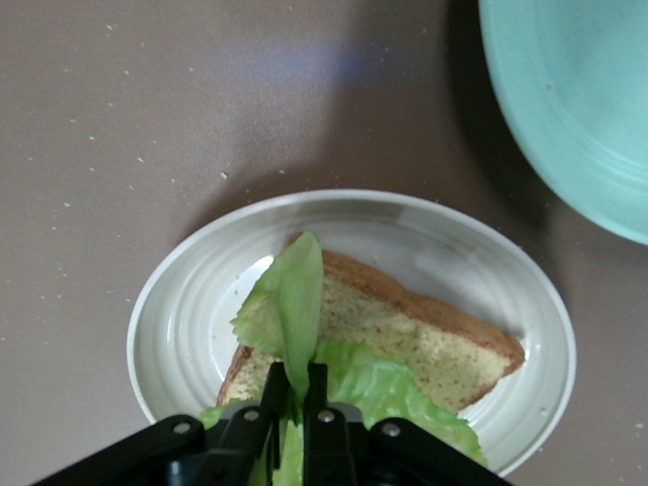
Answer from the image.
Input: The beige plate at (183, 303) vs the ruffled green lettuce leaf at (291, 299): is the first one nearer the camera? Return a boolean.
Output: false
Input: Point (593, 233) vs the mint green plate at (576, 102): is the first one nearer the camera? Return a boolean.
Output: false
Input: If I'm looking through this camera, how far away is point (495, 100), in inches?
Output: 5.6in
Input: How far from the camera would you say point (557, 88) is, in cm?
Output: 13.1cm
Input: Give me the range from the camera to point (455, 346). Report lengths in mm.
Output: 171mm
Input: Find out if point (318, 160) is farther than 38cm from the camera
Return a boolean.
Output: false
